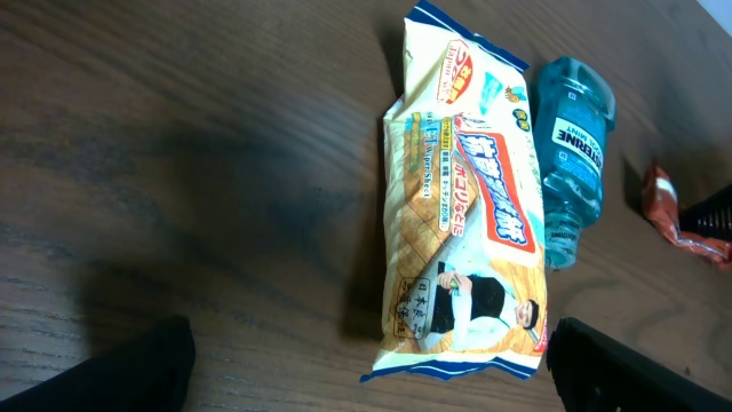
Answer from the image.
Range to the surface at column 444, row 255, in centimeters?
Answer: 17.4 cm
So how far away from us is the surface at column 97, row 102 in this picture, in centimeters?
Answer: 16.0 cm
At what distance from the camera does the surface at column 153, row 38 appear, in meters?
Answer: 0.177 m
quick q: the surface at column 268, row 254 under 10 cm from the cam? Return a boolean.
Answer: false
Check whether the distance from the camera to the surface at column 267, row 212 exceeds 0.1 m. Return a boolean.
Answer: true
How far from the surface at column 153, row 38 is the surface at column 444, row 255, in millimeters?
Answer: 173 mm
